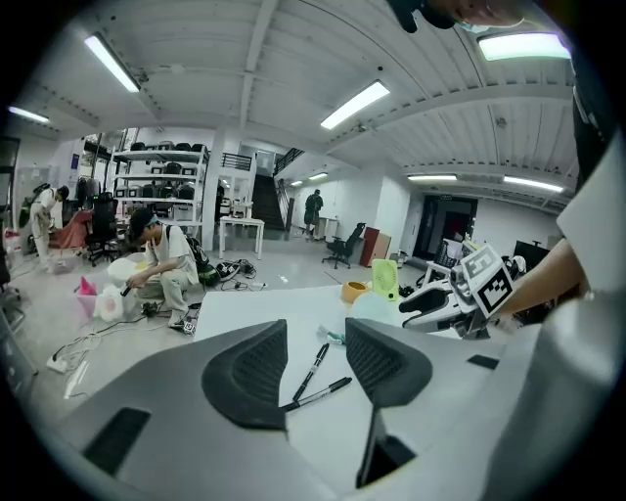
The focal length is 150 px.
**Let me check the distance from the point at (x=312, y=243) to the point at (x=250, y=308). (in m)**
Around 3.626 m.

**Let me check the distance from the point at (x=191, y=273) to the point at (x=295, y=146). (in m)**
Around 3.262 m.

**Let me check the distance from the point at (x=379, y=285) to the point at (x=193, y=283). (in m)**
Around 1.452 m.

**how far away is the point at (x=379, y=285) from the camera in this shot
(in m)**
Its depth is about 0.526 m.

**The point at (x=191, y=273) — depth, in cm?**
Roughly 107.9 cm from the viewpoint.

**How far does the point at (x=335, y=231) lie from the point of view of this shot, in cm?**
That's 455.8 cm.

